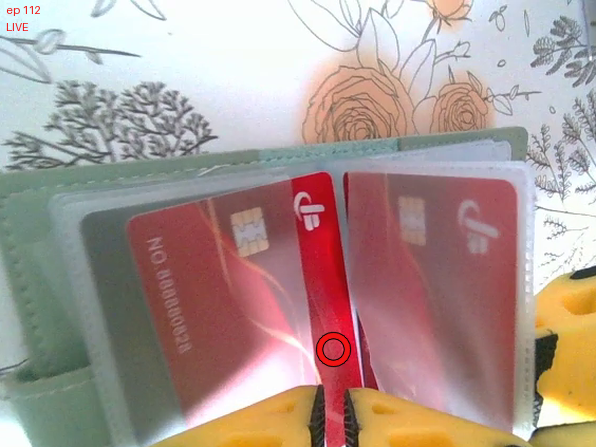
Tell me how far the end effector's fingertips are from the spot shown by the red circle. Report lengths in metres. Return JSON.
{"value_m": 0.027}
